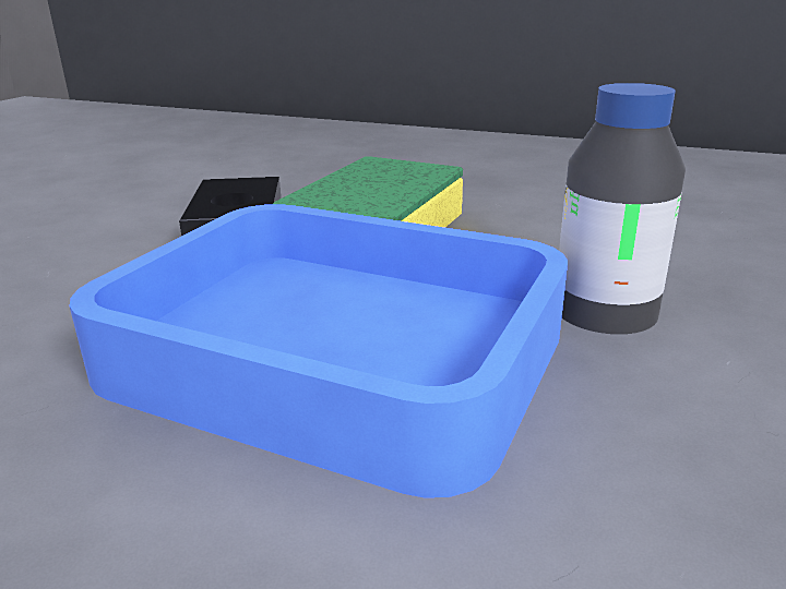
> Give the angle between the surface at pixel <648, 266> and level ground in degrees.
90
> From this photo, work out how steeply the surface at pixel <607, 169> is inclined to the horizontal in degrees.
61
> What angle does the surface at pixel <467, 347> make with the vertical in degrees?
90
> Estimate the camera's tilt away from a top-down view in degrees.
64
